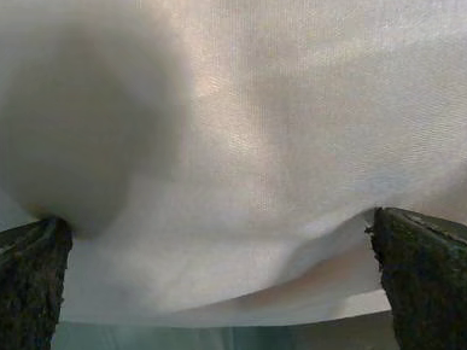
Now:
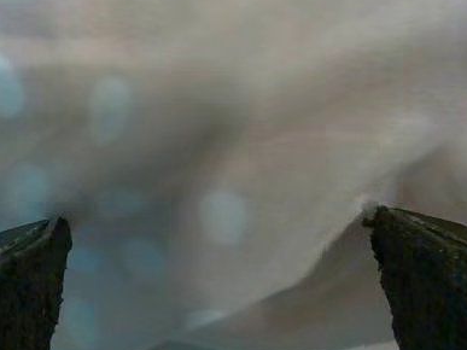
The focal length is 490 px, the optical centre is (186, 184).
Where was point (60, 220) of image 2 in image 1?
on the gripper
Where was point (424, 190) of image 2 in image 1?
[104, 136]
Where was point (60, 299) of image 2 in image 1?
on the gripper
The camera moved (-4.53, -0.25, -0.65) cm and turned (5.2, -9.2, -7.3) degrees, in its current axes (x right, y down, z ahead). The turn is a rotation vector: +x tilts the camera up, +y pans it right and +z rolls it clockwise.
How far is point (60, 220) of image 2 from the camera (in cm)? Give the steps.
In image 1: it moves with the camera, so can't triangulate
Depth by eye ≈ 10.4 cm
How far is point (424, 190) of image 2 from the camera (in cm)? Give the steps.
In image 1: (104, 136)
Lens distortion: small
Corrected for the turn = (104, 136) rotated by (-5.2, 9.2, 7.3) degrees = (187, 176)
Disparity in x = 187 − 424 = -237 px
Pixels from centre = 187 − 186 = 1 px
Depth = (focal length × move right − pixels from centre × move ahead) / disparity = (490 × (-4.53) − 1 × (-0.65)) / (-237) = (-2219.7 − (-0.65)) / (-237) = -2219.05 / (-237) = 9.4 cm
